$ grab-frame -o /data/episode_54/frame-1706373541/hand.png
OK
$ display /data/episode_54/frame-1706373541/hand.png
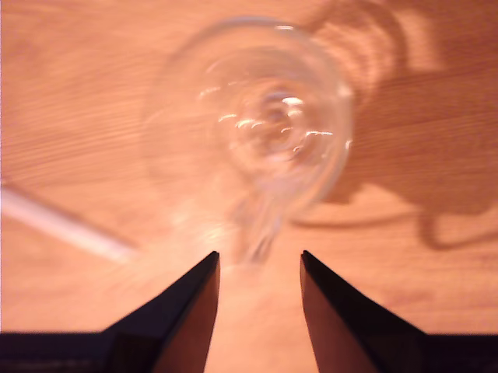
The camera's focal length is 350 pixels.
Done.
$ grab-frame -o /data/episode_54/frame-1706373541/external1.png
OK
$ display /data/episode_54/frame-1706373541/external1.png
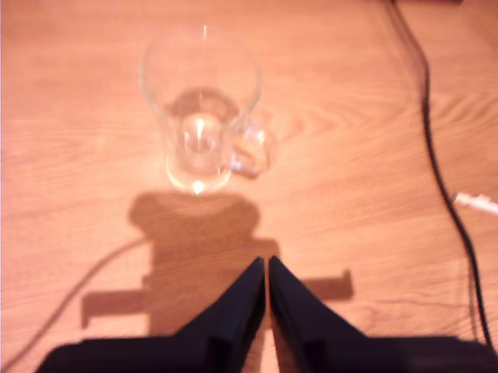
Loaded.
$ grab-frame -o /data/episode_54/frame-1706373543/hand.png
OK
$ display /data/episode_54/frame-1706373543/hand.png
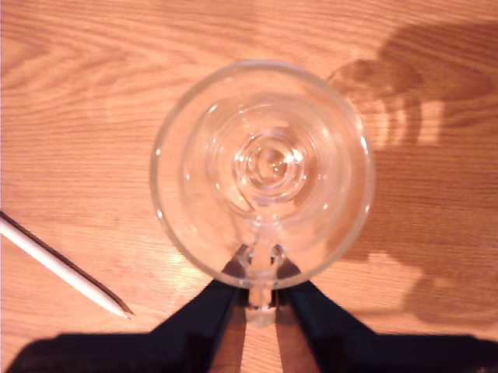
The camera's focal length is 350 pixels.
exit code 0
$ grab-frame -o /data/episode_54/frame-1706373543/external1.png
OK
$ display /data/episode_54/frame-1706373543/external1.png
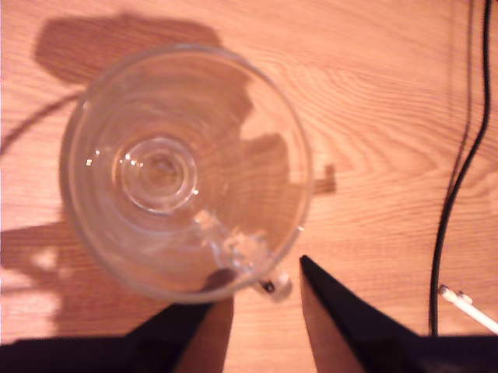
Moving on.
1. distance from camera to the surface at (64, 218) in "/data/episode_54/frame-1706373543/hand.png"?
Estimated at 23.9 centimeters.
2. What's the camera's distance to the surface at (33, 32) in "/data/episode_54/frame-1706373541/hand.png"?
Depth: 24.1 centimeters.
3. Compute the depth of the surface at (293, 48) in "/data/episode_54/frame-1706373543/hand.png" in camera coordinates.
I'd estimate 21.4 centimeters.
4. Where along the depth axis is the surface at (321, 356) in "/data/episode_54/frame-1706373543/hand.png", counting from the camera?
The camera is 6.7 centimeters from the surface at (321, 356) in "/data/episode_54/frame-1706373543/hand.png".
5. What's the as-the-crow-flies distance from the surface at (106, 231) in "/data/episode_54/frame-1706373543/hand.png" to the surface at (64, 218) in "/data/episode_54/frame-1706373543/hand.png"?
~3.0 centimeters
